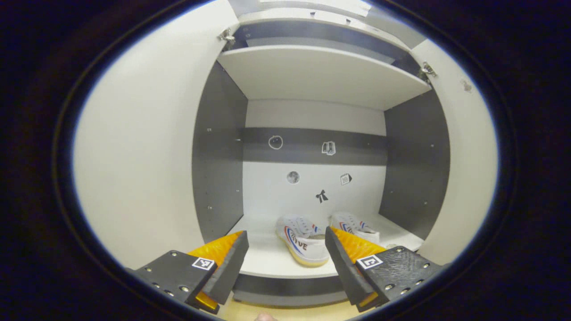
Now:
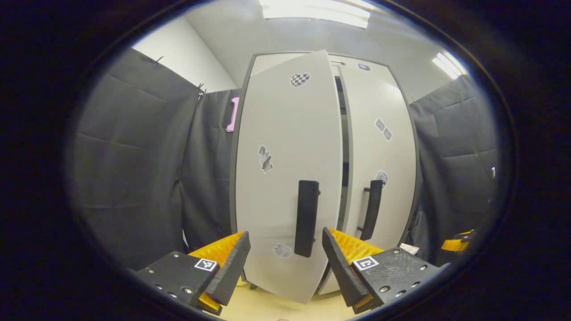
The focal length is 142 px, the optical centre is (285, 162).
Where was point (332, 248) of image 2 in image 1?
on the gripper
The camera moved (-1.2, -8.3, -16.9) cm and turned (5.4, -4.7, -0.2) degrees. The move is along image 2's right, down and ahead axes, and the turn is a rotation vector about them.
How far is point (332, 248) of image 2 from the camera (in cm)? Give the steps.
Same point in image 1: it moves with the camera, so can't triangulate
Depth ~ 9.6 cm
